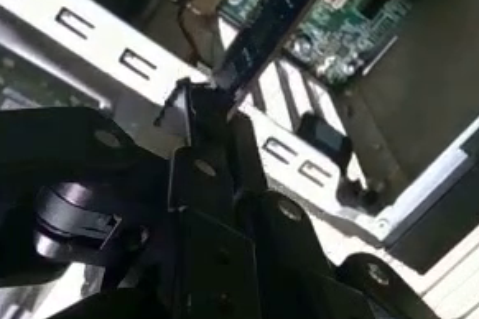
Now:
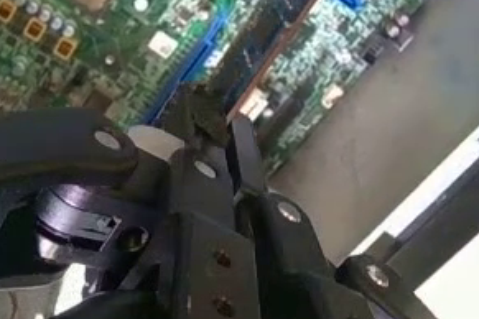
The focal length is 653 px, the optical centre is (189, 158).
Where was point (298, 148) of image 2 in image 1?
out of view
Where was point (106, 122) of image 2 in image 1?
moved
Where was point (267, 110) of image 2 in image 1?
out of view
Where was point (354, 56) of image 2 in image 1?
out of view
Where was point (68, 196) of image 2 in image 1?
moved
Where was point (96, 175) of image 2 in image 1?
on the gripper
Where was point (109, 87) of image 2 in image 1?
out of view
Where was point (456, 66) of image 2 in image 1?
out of view
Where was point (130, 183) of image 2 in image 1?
on the gripper
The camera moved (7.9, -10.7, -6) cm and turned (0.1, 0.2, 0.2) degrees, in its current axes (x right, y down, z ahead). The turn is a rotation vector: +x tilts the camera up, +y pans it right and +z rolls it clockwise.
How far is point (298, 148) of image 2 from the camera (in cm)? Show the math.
In image 1: out of view, so can't triangulate
Depth by eye ≈ 38.8 cm
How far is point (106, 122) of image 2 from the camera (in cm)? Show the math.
In image 1: it moved, so can't triangulate
Depth by eye ≈ 11.6 cm
